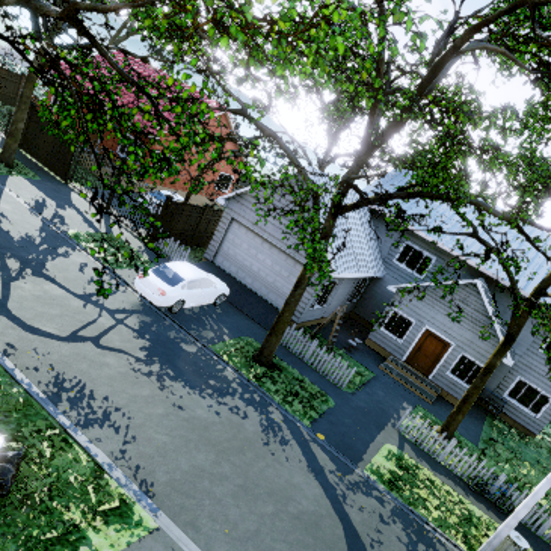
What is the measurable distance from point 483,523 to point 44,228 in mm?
19608

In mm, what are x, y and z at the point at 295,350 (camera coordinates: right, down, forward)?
(841, 3293, 20175)

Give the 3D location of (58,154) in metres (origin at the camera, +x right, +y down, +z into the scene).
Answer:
(-11.42, -6.14, 26.52)

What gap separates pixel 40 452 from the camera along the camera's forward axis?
369 inches

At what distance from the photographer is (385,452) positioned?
16.2 meters

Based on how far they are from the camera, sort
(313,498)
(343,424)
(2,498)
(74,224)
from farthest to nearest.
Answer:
(74,224) > (343,424) > (313,498) > (2,498)

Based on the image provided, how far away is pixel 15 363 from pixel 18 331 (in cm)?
145

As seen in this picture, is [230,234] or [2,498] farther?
[230,234]

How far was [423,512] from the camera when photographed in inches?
545

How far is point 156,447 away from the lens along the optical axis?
1112 centimetres

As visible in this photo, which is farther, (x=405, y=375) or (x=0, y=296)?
(x=405, y=375)

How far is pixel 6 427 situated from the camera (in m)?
9.54

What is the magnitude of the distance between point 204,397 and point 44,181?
1657cm

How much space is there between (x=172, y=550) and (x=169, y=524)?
62cm

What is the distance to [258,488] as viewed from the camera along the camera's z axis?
37.6 ft

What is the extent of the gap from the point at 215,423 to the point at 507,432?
17908 millimetres

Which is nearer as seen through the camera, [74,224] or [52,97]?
[74,224]

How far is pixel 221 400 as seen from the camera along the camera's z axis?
47.2 feet

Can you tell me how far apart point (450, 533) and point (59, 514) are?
1118cm

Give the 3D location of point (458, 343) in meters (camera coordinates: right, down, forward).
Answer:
(9.05, 3.48, 23.59)

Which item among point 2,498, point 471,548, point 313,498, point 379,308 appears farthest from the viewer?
point 379,308

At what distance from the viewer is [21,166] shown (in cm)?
2544

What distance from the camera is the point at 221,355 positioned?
676 inches
